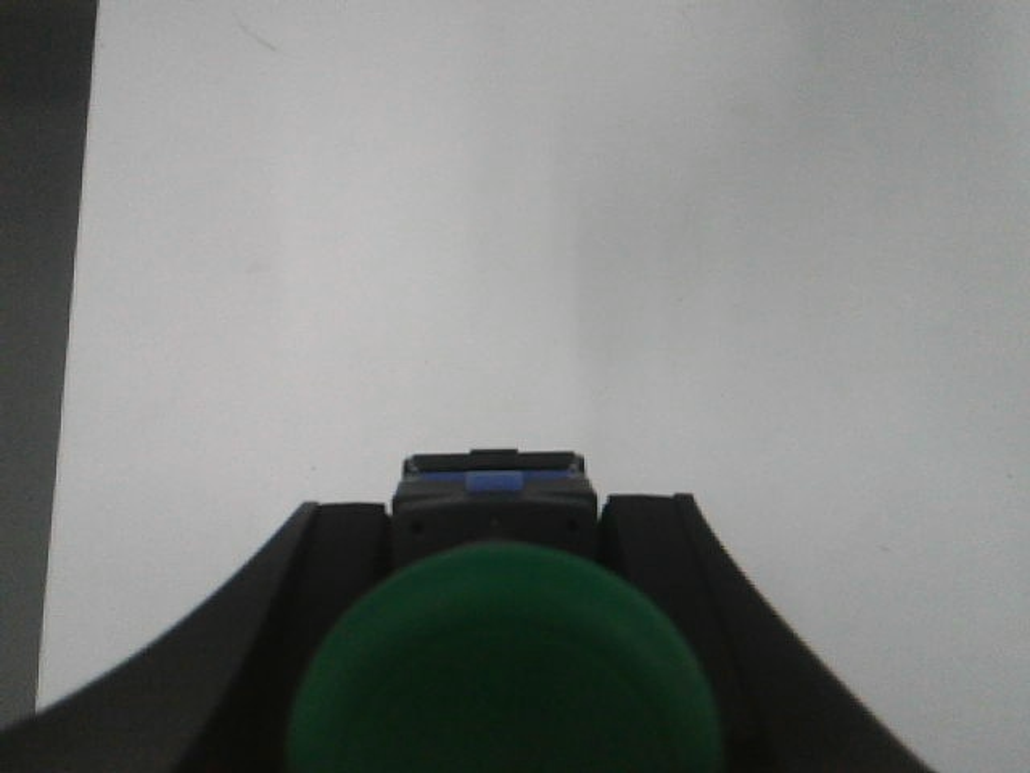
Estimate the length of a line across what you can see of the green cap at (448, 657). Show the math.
Physical size ≈ 3.4 cm
Opposite edges: (314, 657), (694, 657)
Size in the image = 694 - 314 = 380 px
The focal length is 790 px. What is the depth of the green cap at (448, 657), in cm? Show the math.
Distance = focal length × physical size / size in the image = 790 × 3.4 / 380 = 7.1 cm
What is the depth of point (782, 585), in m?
0.232
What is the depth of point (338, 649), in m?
0.073
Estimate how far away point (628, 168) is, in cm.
24.5
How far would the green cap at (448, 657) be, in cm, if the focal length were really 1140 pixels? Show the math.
Distance = focal length × physical size / size in the image = 1140 × 3.4 / 380 = 10.2 cm
